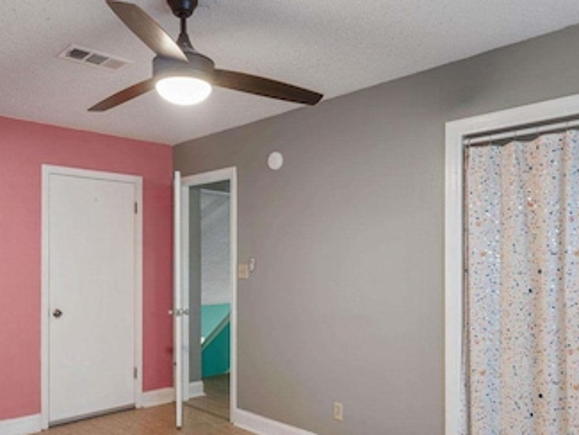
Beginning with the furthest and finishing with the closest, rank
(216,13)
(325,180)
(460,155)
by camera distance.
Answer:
(325,180) → (460,155) → (216,13)

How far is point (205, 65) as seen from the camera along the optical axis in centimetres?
217

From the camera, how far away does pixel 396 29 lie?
270 cm

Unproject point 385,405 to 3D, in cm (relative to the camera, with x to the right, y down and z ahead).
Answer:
(60, 120, 326)

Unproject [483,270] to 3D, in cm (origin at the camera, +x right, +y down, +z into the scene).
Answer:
(106, 30, 292)

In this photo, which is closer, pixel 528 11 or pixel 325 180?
pixel 528 11

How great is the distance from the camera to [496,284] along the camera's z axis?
9.50 feet

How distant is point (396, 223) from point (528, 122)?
0.91 metres

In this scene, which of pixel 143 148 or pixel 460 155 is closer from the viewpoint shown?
pixel 460 155

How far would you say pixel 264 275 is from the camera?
4180mm

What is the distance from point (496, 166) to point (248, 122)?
2097mm

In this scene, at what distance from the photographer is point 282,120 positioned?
4113mm

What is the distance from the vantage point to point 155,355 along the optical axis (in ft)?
15.9

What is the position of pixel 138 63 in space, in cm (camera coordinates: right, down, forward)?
(-88, -88, 304)

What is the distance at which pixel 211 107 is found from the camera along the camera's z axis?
391 centimetres

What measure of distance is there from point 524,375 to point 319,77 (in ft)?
6.80

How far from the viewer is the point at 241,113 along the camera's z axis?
13.4 feet

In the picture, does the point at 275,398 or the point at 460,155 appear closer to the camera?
the point at 460,155

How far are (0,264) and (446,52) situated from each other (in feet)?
11.4

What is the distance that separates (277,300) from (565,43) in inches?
97.1

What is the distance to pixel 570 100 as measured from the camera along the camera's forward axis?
8.71ft

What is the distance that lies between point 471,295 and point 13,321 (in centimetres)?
337

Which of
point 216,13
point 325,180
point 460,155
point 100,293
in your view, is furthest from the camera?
point 100,293
